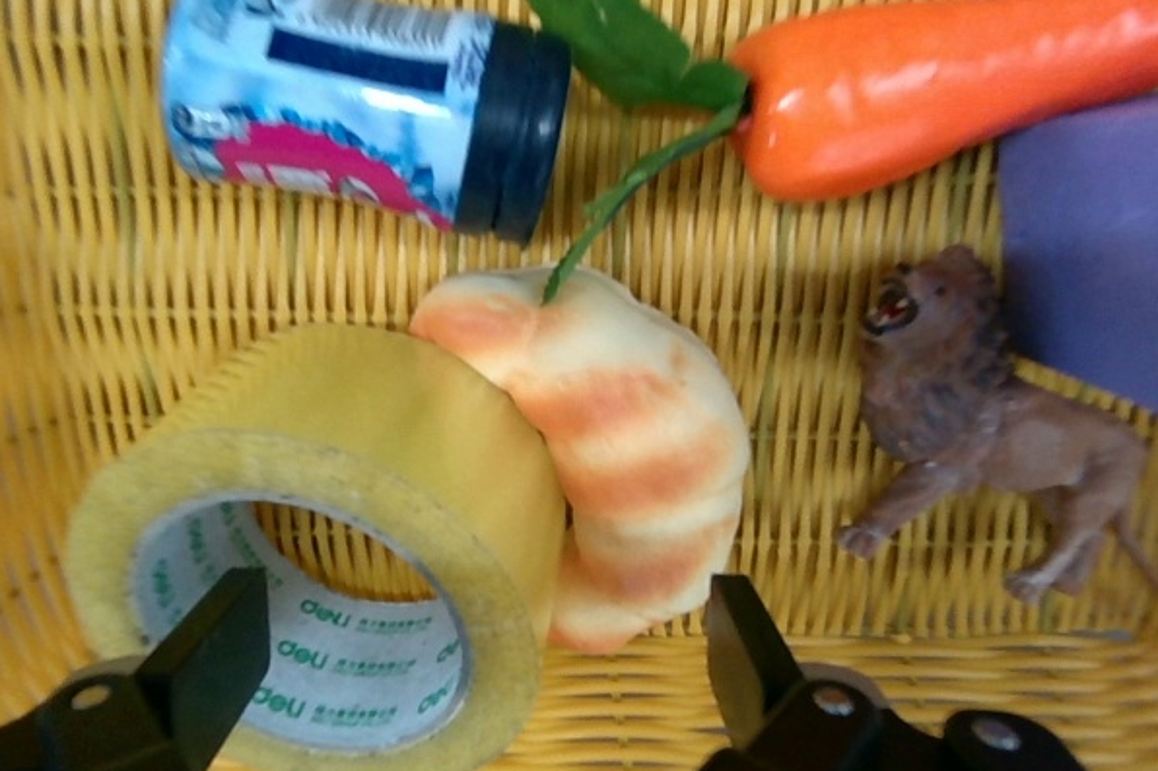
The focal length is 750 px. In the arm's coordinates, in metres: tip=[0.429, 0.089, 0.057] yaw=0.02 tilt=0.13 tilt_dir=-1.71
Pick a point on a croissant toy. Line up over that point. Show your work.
Croissant toy: pixel (609, 443)
Going straight down, the gripper lands at: (495, 591)
Error right in the picture ≈ 0.027 m
Error up in the picture ≈ 0.025 m
Picture right, in the arm's axes = (cos(yaw), sin(yaw)) = (cos(0.02), sin(0.02)) = (1.000, 0.020)
Picture up, in the arm's axes = (-sin(yaw), cos(yaw)) = (-0.020, 1.000)
Move = error right × picture right + error up × picture up = 0.027 × (1.000, 0.020) + 0.025 × (-0.020, 1.000) = (0.026, 0.026) m
Target = tip + move = (0.429, 0.089) + (0.026, 0.026) = (0.455, 0.115) m
Length of the move = √(0.026² + 0.026²) = 0.037 m
Lined up to begin with (within 0.02 m)? 0.037 ≥ 0.02, so no
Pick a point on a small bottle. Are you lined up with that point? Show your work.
Small bottle: pixel (368, 90)
Going straight down, the gripper lands at: (495, 591)
Error right in the picture ≈ -0.022 m
Error up in the picture ≈ 0.105 m
Picture right, in the arm's axes = (cos(yaw), sin(yaw)) = (cos(0.02), sin(0.02)) = (1.000, 0.020)
Picture up, in the arm's axes = (-sin(yaw), cos(yaw)) = (-0.020, 1.000)
Move = error right × picture right + error up × picture up = -0.022 × (1.000, 0.020) + 0.105 × (-0.020, 1.000) = (-0.024, 0.105) m
Target = tip + move = (0.429, 0.089) + (-0.024, 0.105) = (0.405, 0.194) m
Length of the move = √((-0.024)² + 0.105²) = 0.108 m
Lined up (within 0.02 m)? 0.108 ≥ 0.02, so no
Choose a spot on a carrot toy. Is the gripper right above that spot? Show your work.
Carrot toy: pixel (949, 74)
Going straight down, the gripper lands at: (495, 591)
Error right in the picture ≈ 0.100 m
Error up in the picture ≈ 0.108 m
Picture right, in the arm's axes = (cos(yaw), sin(yaw)) = (cos(0.02), sin(0.02)) = (1.000, 0.020)
Picture up, in the arm's axes = (-sin(yaw), cos(yaw)) = (-0.020, 1.000)
Move = error right × picture right + error up × picture up = 0.100 × (1.000, 0.020) + 0.108 × (-0.020, 1.000) = (0.098, 0.110) m
Target = tip + move = (0.429, 0.089) + (0.098, 0.110) = (0.527, 0.199) m
Length of the move = √(0.098² + 0.110²) = 0.147 m
Lined up (within 0.02 m)? 0.147 ≥ 0.02, so no
